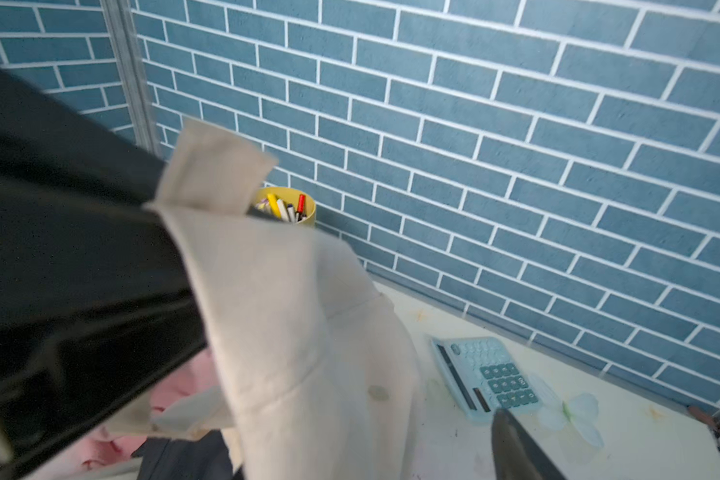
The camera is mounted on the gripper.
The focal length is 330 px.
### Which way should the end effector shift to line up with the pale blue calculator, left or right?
right

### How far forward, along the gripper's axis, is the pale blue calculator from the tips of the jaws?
around 0.281 metres

